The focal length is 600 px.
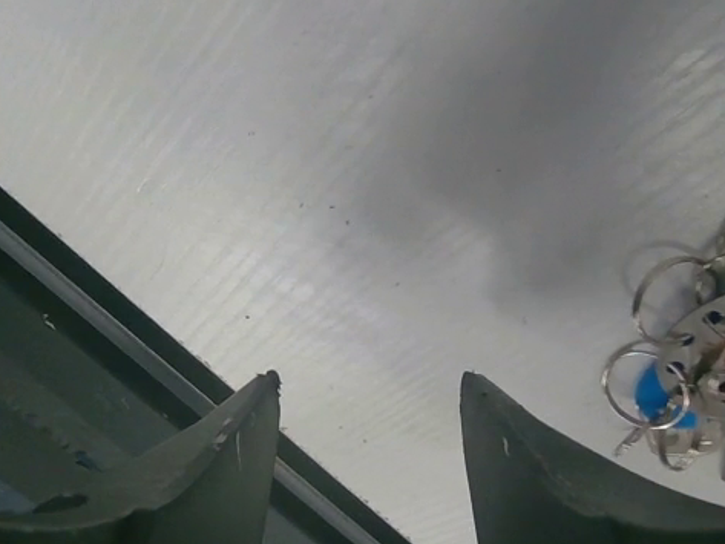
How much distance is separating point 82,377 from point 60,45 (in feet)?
0.425

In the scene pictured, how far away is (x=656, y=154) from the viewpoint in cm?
13.5

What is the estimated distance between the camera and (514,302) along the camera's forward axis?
165 millimetres

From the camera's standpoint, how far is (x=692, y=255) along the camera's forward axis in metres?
0.144

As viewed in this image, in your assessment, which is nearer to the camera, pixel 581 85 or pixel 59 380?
pixel 581 85

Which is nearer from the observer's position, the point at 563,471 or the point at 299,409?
the point at 563,471

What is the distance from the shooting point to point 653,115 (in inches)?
5.15

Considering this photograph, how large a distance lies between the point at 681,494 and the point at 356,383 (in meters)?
0.131

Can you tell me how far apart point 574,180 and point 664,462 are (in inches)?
3.79

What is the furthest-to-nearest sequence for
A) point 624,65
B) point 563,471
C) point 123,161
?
1. point 123,161
2. point 624,65
3. point 563,471

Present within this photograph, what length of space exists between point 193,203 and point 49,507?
0.117 metres

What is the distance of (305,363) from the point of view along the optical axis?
199 mm

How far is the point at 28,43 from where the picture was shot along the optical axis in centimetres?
16.5

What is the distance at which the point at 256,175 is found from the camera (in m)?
0.166

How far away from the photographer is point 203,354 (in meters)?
0.210

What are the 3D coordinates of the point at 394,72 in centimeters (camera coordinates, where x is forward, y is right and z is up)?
(14.2, 0.7, 4.6)

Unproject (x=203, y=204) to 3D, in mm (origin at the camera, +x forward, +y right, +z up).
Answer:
(176, -46, 19)

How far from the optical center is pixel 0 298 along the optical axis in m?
0.224

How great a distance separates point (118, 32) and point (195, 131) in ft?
0.096

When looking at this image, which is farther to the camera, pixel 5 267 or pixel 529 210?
pixel 5 267

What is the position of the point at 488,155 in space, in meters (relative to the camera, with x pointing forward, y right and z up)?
(0.146, 0.030, 0.028)

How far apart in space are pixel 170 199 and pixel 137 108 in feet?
0.088

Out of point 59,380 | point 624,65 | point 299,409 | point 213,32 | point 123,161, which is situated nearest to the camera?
point 624,65
